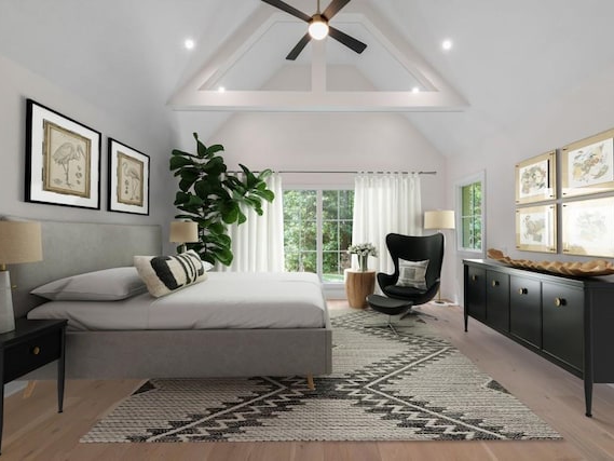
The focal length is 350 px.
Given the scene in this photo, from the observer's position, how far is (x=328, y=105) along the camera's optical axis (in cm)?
409

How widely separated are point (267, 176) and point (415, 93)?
2460 mm

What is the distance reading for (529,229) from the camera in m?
3.43

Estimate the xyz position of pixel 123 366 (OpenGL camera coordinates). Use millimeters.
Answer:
(-1183, -879, -2309)

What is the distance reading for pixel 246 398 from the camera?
233 cm

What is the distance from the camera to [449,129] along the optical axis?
4.86 m

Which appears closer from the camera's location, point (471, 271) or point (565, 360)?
point (565, 360)

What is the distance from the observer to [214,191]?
15.1 ft

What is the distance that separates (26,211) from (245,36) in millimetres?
2939

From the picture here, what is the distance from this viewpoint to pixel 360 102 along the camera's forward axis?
4.09m

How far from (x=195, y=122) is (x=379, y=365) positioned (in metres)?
3.95

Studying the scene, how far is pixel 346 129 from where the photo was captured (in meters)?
5.55

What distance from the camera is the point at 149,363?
2.31 m

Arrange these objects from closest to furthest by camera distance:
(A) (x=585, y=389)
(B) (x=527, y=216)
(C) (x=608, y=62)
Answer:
(A) (x=585, y=389) < (C) (x=608, y=62) < (B) (x=527, y=216)

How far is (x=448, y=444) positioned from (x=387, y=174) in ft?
13.9

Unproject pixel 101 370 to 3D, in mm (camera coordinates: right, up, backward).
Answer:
(-1322, -907, -2314)

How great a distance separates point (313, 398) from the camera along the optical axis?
7.59 ft

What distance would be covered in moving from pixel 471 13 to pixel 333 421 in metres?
3.52

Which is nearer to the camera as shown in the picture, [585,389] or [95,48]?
[585,389]

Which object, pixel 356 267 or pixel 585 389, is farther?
pixel 356 267

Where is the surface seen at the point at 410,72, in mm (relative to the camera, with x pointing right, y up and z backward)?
(1246, 1890, -4125)

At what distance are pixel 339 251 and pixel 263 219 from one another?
1340 millimetres

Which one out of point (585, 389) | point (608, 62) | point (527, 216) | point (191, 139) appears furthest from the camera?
point (191, 139)
